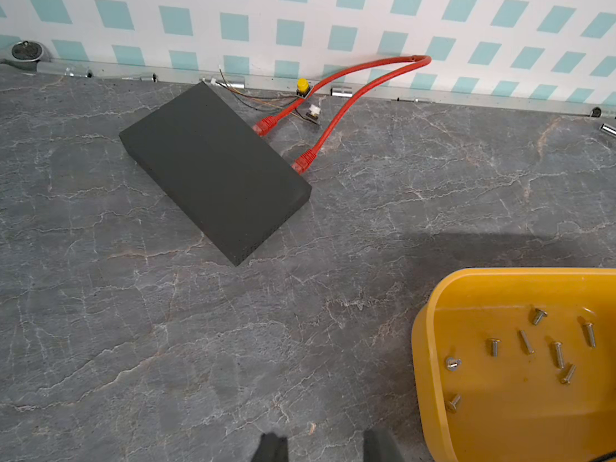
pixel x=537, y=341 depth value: 355 millimetres
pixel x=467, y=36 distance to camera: 439 millimetres
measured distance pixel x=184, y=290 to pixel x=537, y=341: 338 millimetres
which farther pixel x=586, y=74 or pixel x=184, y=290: pixel x=586, y=74
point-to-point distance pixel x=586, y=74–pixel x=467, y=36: 204 millimetres
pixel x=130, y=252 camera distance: 335 millimetres
